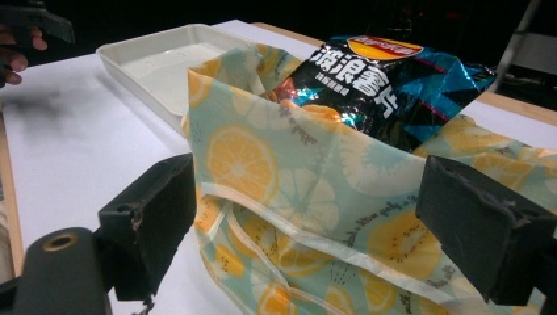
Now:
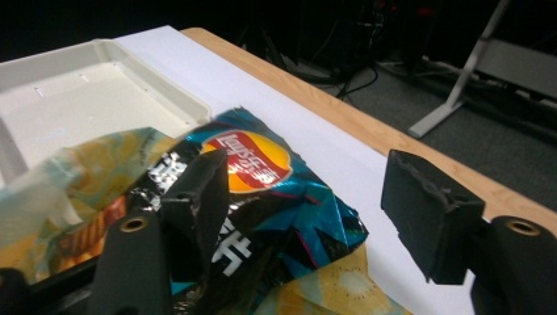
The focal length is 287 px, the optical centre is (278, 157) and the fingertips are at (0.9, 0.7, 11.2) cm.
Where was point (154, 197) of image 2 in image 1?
[317, 74]
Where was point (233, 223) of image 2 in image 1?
[388, 78]
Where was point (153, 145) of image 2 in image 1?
[284, 65]
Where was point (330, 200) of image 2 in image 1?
[456, 66]
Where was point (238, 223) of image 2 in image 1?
[391, 79]
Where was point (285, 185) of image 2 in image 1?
[422, 54]
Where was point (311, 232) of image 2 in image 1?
[438, 96]
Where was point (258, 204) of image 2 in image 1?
[404, 65]
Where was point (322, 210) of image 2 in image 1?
[448, 77]
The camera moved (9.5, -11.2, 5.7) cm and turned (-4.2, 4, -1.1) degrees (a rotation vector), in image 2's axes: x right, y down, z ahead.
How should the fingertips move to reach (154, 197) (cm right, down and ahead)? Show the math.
Match in image 1: (317, 74)
Lens distortion: small
Corrected for the turn = (317, 74) rotated by (4.2, -4, 1.1) degrees = (299, 52)
Shift in x = 299 - 154 = 145 px
Pixels from centre = 299 - 278 = 21 px
Depth = (focal length × move right - pixels from centre × move ahead) / shift = (287 × 9.5 - 21 × 5.7) / 145 = (2726.5 - 119.7) / 145 = 2606.8 / 145 = 18.0 cm
Right of the camera = (x - centre x) × depth / focal length = (154 - 278) × 18.0 / 287 = -7.8 cm
Down from the camera = (y - centre y) × depth / focal length = (197 - 157) × 18.0 / 287 = 2.5 cm
From the fingertips = (right, down, depth) - fingertips = (-7.8, 2.5, 18.0) - (0.9, 0.7, 11.2) = (-8.7, 1.8, 6.8) cm
Would the fingertips close on that exact spot? no
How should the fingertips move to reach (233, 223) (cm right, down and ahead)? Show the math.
Match in image 1: (388, 78)
Lens distortion: small
Corrected for the turn = (388, 78) rotated by (4.2, -4, 1.1) degrees = (369, 59)
Shift in y = 59 - 223 = -164 px
Pixels from centre = 59 - 157 = -98 px
Depth = (focal length × move down - pixels from centre × move ahead) / shift = (287 × (-11.2) - (-98) × 5.7) / (-164) = (-3214.4 - (-558.6)) / (-164) = -2655.8 / (-164) = 16.2 cm
Right of the camera = (x - centre x) × depth / focal length = (233 - 278) × 16.2 / 287 = -2.5 cm
Down from the camera = (y - centre y) × depth / focal length = (223 - 157) × 16.2 / 287 = 3.7 cm
From the fingertips = (right, down, depth) - fingertips = (-2.5, 3.7, 16.2) - (0.9, 0.7, 11.2) = (-3.4, 3.0, 5.0) cm
Would the fingertips close on that exact spot? no
